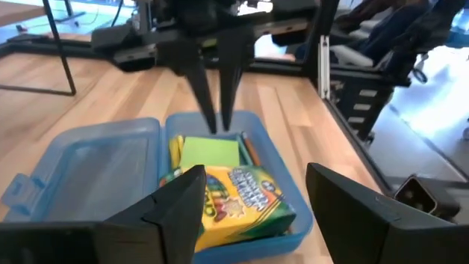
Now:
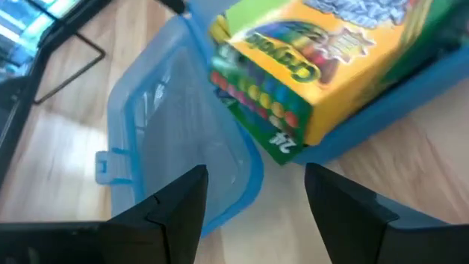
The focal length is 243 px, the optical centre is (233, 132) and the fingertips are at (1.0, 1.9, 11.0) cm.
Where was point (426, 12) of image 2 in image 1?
[270, 212]
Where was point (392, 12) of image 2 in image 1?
[259, 203]
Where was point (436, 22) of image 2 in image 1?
[273, 219]
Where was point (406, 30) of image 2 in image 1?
[260, 216]
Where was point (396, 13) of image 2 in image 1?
[260, 205]
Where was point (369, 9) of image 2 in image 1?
[251, 196]
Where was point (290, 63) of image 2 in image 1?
[206, 201]
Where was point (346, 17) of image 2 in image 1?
[241, 194]
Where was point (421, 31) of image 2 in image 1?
[264, 220]
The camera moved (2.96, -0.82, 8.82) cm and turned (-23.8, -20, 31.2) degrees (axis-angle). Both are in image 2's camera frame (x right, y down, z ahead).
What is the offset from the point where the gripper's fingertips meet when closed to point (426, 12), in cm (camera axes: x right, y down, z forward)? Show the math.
Match in image 1: (270, 212)
Lens distortion: small
With the camera's turn undone = (270, 212) rotated by (23.8, 20, -31.2) degrees = (374, 57)
Disparity in x = 374 - 426 = -52 px
Pixels from centre = 374 - 233 = 141 px
Depth = (focal length · move right - pixels from centre · move ahead) / disparity = (243 · 2.96 - 141 · 8.82) / (-52) = (719.28 - 1243.62) / (-52) = -524.34 / (-52) = 10.1 cm
Right of the camera ≈ 8.2 cm
Down from the camera ≈ -5.0 cm
From the fingertips = (right, down, depth) - fingertips = (8.2, -5.0, 10.1) - (1.0, 1.9, 11.0) = (7.2, -6.9, -0.9) cm
Between the fingers? no
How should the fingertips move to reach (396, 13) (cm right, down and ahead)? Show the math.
Match in image 1: (260, 205)
Lens distortion: too large to triangulate
Estimated depth ≈ 9.9 cm
Right of the camera ≈ 6.8 cm
Down from the camera ≈ -5.0 cm
From the fingertips = (right, down, depth) - fingertips = (6.8, -5.0, 9.9) - (1.0, 1.9, 11.0) = (5.8, -6.9, -1.1) cm
Between the fingers? no
